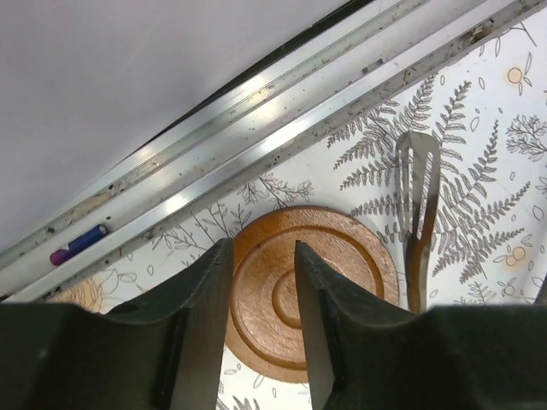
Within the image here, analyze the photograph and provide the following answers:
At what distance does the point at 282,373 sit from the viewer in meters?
0.206

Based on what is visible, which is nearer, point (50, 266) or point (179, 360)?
point (179, 360)

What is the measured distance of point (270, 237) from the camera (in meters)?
0.189

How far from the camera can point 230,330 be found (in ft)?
0.656

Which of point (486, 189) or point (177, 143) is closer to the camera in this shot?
point (486, 189)

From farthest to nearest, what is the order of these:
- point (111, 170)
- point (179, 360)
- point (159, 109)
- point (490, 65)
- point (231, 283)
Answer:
point (111, 170) → point (159, 109) → point (490, 65) → point (231, 283) → point (179, 360)

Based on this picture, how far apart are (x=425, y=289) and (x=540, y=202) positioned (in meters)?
0.089

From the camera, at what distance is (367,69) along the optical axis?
0.733 ft

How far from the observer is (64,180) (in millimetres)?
224

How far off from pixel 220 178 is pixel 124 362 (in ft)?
0.557

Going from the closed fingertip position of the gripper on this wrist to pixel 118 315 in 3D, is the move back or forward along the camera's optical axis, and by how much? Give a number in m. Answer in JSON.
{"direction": "back", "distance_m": 0.082}

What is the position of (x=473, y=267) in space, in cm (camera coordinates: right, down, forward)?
(12.9, 3.7, 20.6)

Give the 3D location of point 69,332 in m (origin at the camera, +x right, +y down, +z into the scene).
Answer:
(-0.020, 0.012, 0.033)

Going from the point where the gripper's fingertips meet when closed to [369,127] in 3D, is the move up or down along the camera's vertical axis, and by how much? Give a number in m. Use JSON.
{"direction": "up", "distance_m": 0.064}

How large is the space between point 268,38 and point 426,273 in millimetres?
177

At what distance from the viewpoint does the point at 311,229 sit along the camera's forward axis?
0.621ft

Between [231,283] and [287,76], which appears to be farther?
[287,76]

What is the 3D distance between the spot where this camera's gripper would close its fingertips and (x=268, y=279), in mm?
53

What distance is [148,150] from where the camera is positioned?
23.7 centimetres

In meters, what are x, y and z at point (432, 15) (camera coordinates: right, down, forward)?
(0.106, -0.124, 0.213)

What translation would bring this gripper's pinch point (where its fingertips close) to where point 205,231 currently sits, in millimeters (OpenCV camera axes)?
(-35, -4, 48)

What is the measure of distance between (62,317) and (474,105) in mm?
220

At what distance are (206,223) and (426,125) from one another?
13.9cm

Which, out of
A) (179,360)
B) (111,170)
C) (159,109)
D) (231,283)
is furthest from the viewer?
(111,170)

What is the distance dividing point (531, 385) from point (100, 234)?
24.8 cm

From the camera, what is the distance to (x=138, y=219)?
0.214m

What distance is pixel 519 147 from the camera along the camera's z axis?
0.636ft
